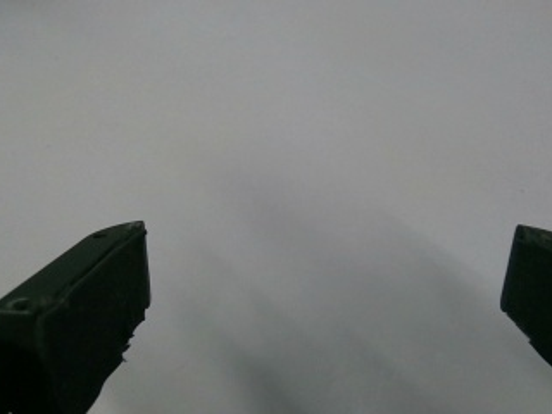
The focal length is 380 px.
[request] Less than 9 cm between the lens and the spot at pixel [109, 383]? Yes or no?
[reply] no
[request] Depth comparison between the spot at pixel [513, 68] and the spot at pixel [287, 352]: which is farther?
[reply] the spot at pixel [513, 68]
[request] Say the depth of the spot at pixel [364, 311]. [cm]
[reply] approx. 13.6 cm
